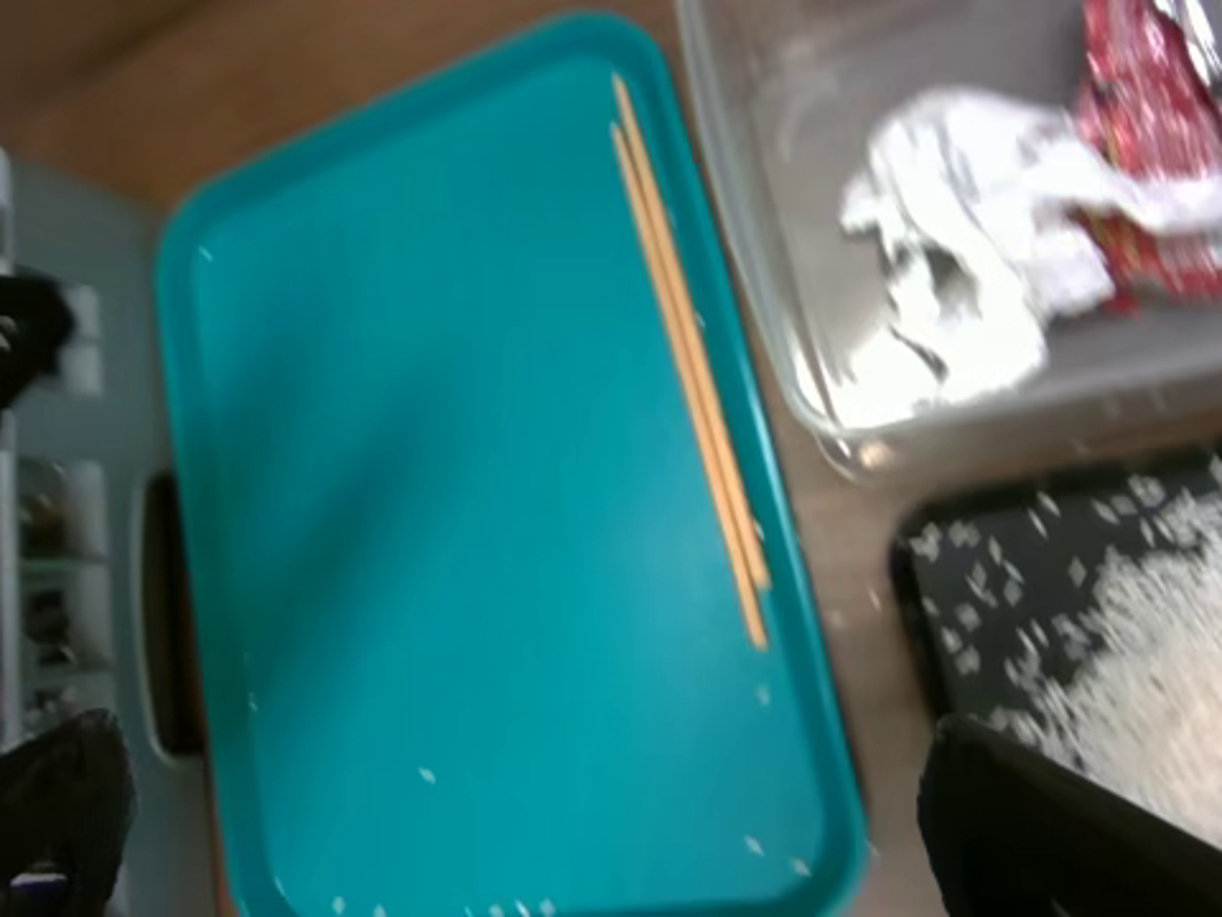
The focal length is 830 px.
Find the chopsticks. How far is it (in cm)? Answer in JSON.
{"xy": [691, 352], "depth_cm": 36.1}
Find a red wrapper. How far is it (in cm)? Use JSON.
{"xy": [1167, 115], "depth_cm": 27.8}
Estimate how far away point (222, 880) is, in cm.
42.6
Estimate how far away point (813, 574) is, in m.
0.335
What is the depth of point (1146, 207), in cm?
26.5
